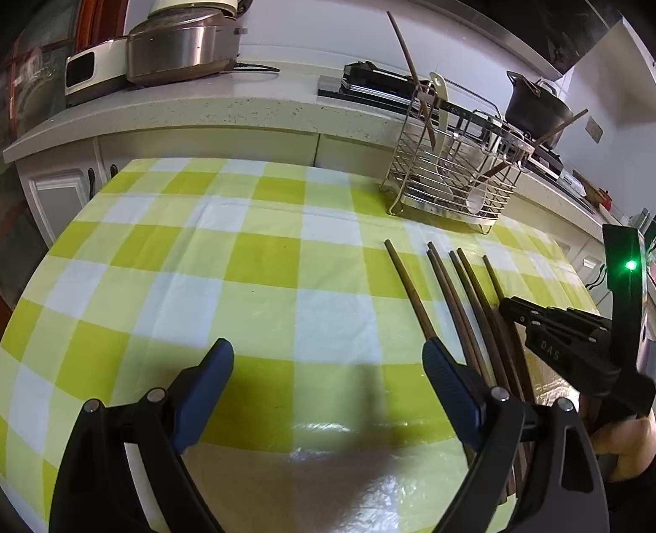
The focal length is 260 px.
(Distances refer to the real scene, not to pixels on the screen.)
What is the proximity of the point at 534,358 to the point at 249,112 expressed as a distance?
41.2 centimetres

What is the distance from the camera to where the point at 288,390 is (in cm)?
13.6

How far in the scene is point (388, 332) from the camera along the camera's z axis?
0.585 ft

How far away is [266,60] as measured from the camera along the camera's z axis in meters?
0.63

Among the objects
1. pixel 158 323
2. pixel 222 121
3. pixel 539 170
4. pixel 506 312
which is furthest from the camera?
pixel 539 170

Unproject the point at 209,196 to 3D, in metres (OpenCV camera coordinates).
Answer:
(-0.128, -0.076, 0.255)

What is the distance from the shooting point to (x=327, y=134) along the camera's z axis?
0.959ft

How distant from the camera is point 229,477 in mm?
92

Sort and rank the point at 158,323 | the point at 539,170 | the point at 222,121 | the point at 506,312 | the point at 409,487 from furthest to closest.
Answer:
the point at 539,170 → the point at 222,121 → the point at 506,312 → the point at 158,323 → the point at 409,487

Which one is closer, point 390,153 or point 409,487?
point 409,487

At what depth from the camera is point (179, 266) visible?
0.18 meters

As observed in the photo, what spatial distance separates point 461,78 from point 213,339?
40.93 inches

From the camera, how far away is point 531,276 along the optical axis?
0.28m

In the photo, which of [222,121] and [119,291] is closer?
[119,291]

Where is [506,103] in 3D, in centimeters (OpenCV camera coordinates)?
(70.5, -65.0, 69.1)

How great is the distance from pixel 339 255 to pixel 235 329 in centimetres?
10.9

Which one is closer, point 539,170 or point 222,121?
point 222,121

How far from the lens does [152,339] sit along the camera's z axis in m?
0.14

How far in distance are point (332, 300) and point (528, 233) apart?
434 mm

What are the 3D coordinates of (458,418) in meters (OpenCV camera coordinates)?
(0.046, 0.054, 0.072)

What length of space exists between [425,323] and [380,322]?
37 mm

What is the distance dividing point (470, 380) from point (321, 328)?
11.0cm

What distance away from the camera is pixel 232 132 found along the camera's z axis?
0.30m
